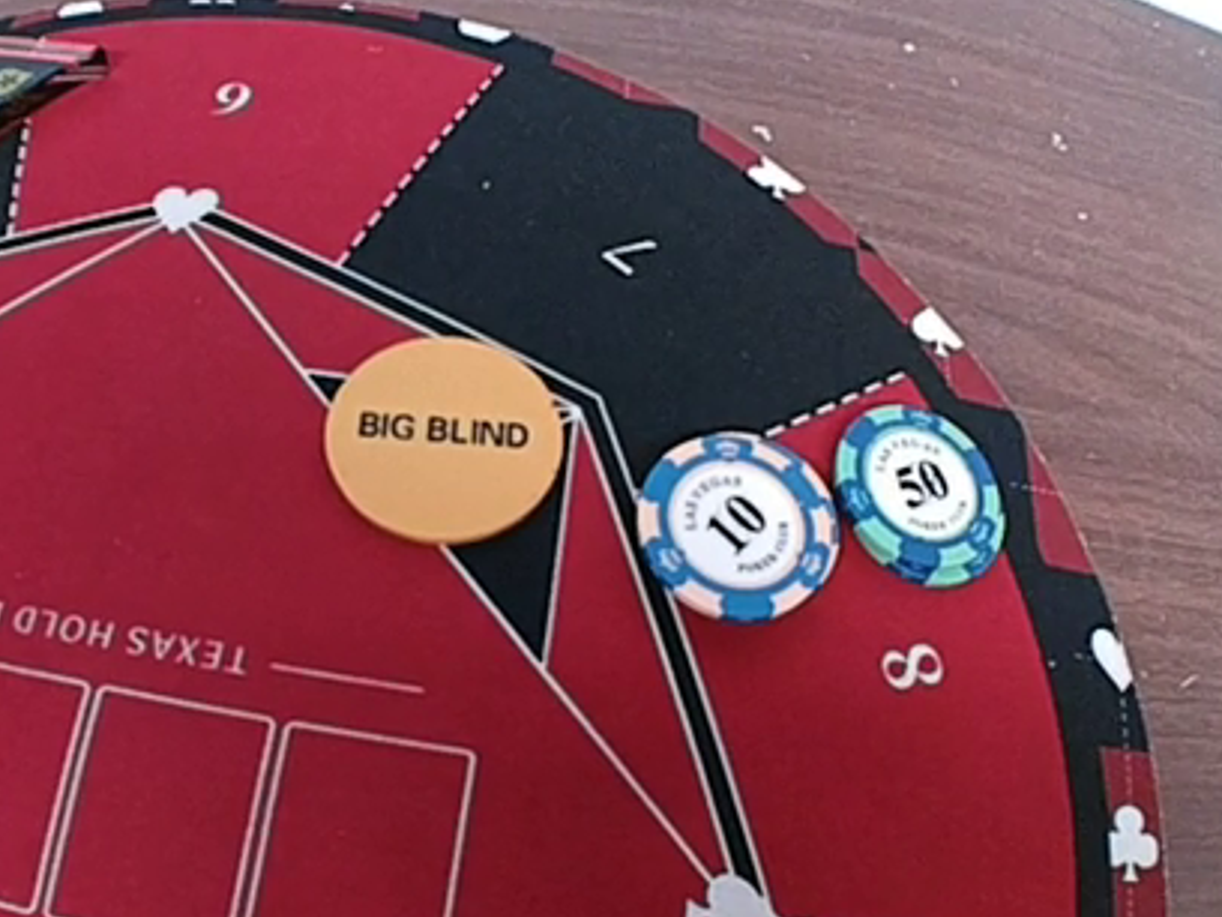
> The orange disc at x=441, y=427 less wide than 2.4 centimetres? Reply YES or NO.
NO
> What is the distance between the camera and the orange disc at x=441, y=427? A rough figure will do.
8 inches
